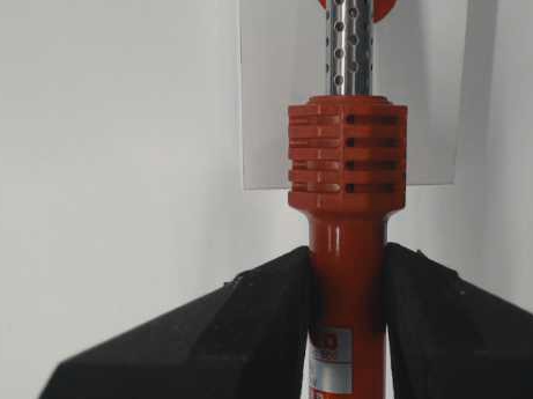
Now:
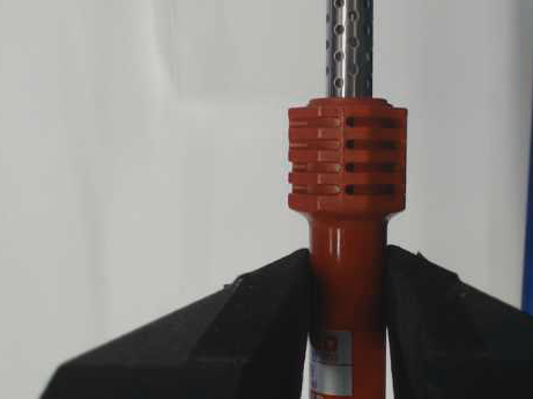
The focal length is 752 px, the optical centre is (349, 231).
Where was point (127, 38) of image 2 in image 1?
[179, 109]
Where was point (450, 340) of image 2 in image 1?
on the gripper
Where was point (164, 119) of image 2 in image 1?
[223, 210]
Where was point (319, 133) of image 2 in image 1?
moved
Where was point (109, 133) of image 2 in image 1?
[152, 227]
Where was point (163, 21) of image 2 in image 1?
[227, 90]
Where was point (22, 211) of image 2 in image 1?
[40, 319]
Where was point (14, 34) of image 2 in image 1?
[33, 101]
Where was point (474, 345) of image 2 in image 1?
on the gripper
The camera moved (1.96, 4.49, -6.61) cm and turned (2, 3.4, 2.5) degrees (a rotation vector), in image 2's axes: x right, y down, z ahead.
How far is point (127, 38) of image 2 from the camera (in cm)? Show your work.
Same point in image 1: (179, 109)
Lens distortion: small
Corrected for the turn = (179, 109) rotated by (-2, -3.4, -2.5) degrees = (128, 143)
Disparity in y = 143 − 38 = 105 px
Pixels from centre = 143 − 231 = -88 px
Depth = (focal length × move down − pixels from centre × move ahead) ÷ disparity = (752 × 4.49 − (-88) × (-6.61)) ÷ 105 = (3376.48 − 581.68) ÷ 105 = 2794.8 ÷ 105 = 26.6 cm
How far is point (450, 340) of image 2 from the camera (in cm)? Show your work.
Same point in image 1: it moves with the camera, so can't triangulate
Depth ≈ 9.4 cm
